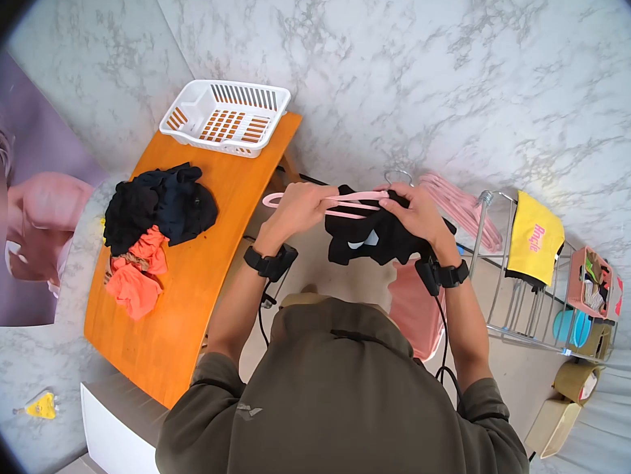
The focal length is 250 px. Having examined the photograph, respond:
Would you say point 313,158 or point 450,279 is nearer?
point 450,279

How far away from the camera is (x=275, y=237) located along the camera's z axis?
38.8cm

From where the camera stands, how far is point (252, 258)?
385mm

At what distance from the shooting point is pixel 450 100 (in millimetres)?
554

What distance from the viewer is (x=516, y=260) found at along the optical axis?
2.054 ft

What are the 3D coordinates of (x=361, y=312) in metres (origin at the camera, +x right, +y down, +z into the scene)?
(0.097, 0.162, 0.512)

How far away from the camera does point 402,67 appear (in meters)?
0.531

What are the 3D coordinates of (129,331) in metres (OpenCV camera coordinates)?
(-0.670, 0.325, 0.655)

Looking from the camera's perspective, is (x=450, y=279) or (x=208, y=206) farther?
(x=208, y=206)

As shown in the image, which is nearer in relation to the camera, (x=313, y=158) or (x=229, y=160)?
(x=229, y=160)

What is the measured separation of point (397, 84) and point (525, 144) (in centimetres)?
43.7

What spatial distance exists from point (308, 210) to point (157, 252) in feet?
2.039

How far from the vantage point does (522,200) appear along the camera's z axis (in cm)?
62.9

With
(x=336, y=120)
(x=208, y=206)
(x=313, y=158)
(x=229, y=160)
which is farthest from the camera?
(x=313, y=158)

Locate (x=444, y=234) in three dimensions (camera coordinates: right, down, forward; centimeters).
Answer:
(20.1, -0.5, 35.4)

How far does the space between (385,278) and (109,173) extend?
1.501 m

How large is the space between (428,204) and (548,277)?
732 millimetres

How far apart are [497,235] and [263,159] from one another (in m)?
0.891

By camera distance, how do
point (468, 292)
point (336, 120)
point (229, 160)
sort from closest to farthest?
point (468, 292), point (229, 160), point (336, 120)

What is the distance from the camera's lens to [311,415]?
196mm

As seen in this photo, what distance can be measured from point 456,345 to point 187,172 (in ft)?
2.587

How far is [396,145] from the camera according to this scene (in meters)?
0.879

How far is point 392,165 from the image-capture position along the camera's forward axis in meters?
0.991
